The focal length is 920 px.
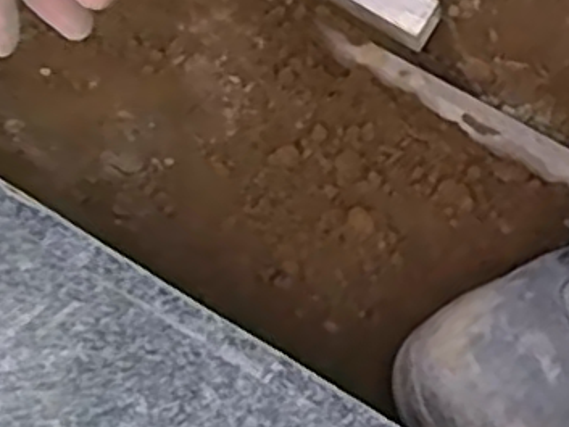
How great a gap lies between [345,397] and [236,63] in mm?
260

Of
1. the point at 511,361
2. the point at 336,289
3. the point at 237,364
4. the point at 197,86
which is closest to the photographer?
the point at 237,364

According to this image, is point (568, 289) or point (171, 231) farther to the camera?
point (171, 231)

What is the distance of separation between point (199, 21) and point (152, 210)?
12.9cm

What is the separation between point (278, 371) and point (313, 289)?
13.0cm

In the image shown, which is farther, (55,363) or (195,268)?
(195,268)

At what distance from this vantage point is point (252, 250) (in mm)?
505

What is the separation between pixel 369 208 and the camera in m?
0.51

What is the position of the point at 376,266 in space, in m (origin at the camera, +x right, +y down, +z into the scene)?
(0.050, 0.029, 0.501)

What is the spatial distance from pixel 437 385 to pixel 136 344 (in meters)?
0.15

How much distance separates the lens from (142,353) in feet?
1.23

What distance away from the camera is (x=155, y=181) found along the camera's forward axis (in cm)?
52.4

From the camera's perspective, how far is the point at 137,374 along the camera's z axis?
1.217 feet

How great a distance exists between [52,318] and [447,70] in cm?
30.2

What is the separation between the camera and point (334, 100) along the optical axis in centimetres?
54.2

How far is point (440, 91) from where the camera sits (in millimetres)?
545

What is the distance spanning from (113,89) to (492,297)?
0.26m

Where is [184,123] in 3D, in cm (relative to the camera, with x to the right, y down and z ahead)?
(-5.8, -5.3, 53.8)

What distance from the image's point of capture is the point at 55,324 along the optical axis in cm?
37.9

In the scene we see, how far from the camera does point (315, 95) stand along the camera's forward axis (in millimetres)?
547

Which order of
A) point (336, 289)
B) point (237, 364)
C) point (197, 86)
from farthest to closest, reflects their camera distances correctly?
1. point (197, 86)
2. point (336, 289)
3. point (237, 364)

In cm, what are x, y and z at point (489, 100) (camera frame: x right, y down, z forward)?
(12.4, -6.8, 55.0)
